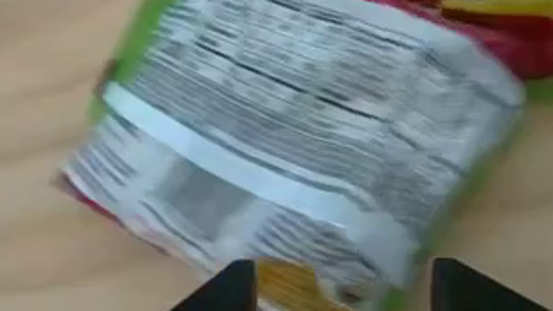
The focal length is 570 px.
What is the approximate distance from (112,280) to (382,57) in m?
0.129

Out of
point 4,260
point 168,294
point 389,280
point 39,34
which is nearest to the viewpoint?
point 389,280

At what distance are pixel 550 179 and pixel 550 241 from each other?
0.057 ft

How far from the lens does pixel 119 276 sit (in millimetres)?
212

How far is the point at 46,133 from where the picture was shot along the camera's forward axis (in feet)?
0.812

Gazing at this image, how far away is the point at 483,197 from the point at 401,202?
32 millimetres

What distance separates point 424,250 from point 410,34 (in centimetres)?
5.8

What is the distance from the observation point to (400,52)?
152mm

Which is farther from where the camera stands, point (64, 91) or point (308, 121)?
point (64, 91)

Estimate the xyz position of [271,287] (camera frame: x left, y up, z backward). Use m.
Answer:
(0.001, -0.036, -0.154)

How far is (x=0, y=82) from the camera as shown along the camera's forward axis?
10.58 inches

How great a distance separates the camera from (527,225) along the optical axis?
0.157 meters

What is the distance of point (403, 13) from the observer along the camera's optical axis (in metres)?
0.156

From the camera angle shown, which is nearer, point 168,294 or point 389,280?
point 389,280

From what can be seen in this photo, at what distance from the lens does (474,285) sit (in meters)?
0.089

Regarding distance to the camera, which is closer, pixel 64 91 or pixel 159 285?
pixel 159 285

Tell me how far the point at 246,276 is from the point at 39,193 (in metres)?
0.172

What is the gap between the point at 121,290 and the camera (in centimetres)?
21.0

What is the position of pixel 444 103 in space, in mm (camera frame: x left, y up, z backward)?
(-44, 13, -149)

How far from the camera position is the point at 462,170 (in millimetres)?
149

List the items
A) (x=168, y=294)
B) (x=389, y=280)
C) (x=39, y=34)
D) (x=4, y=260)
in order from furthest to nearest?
(x=39, y=34) → (x=4, y=260) → (x=168, y=294) → (x=389, y=280)

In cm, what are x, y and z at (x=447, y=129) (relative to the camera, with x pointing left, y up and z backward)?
(-4.5, 0.7, -14.8)

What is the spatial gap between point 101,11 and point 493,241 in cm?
18.6
